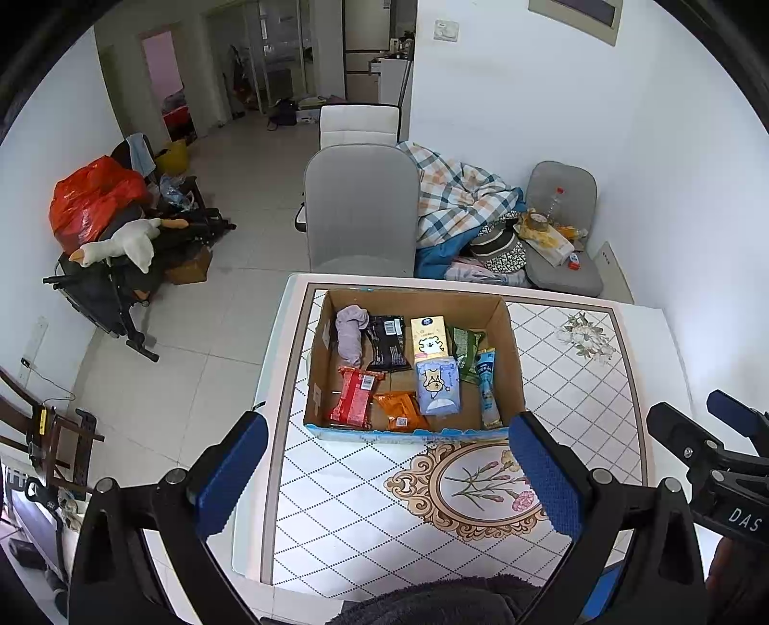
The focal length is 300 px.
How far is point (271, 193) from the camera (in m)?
1.937
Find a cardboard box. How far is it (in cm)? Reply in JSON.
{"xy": [474, 311], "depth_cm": 52.5}
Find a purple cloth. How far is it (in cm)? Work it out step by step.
Position in the image: (351, 319)
Edge pixels: (345, 361), (354, 305)
Apparent size = √((354 - 345)² + (361 - 305)²) = 57 px
Actual size ≈ 9.9 cm
Distance = focal length × actual size / apparent size = 300 × 9.9 / 57 = 52.1 cm
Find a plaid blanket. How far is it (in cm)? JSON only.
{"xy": [460, 196], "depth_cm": 101.7}
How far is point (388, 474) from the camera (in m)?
0.432
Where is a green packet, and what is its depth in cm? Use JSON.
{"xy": [465, 341], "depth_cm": 49.9}
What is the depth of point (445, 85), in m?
0.797
